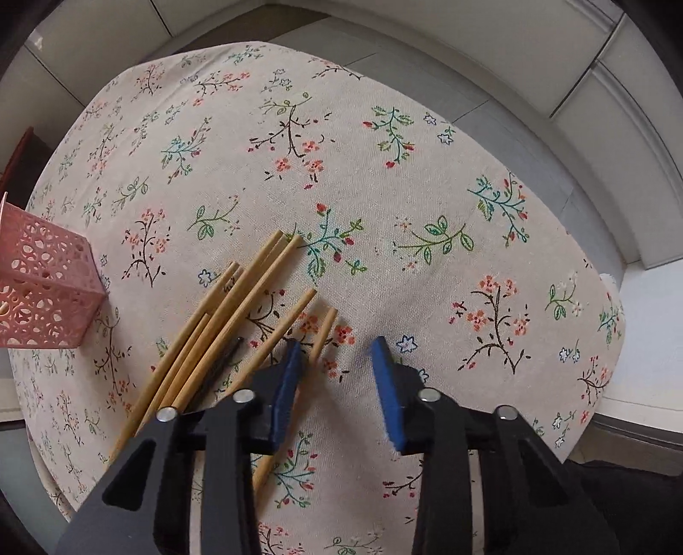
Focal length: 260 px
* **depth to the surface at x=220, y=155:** 148 millimeters
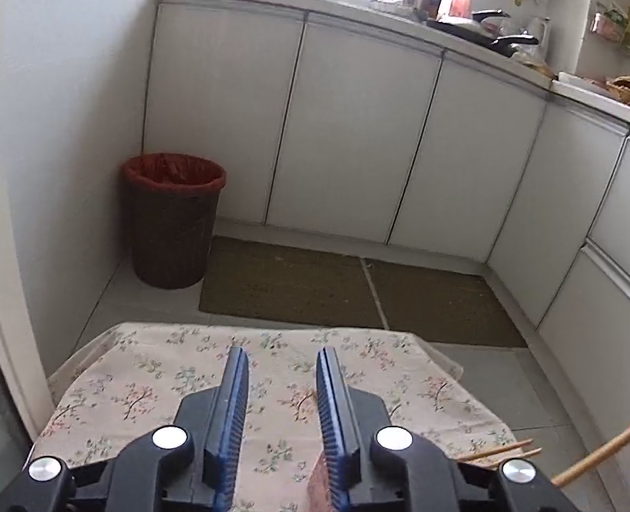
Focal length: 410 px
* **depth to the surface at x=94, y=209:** 811 millimeters
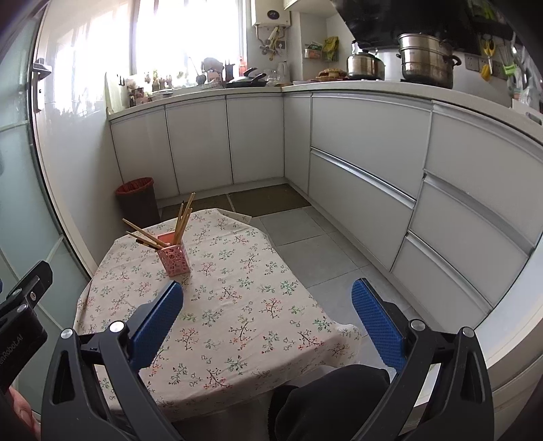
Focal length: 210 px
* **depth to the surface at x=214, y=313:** 442 millimeters
